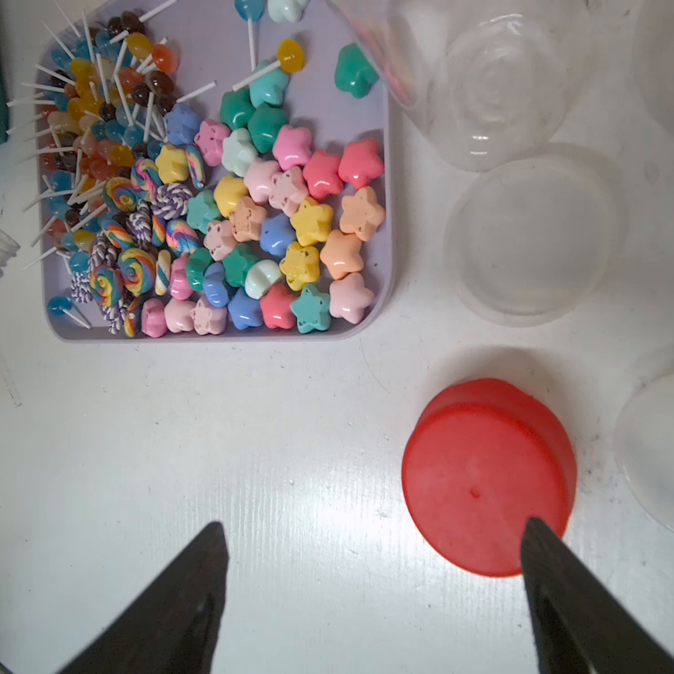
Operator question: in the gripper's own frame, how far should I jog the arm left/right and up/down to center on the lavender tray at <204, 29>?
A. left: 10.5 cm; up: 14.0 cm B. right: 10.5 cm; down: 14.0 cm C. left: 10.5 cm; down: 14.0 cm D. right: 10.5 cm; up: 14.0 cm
A.

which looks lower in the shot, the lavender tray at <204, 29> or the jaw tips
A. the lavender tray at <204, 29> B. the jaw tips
B.

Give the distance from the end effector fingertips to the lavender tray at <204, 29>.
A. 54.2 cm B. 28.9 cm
B.

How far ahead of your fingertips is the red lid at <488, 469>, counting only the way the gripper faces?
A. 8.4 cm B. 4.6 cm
B.

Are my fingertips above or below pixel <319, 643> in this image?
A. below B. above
B.

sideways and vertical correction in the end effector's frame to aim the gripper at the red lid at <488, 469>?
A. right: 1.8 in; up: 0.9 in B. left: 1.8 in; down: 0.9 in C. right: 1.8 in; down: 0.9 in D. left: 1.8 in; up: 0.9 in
C.

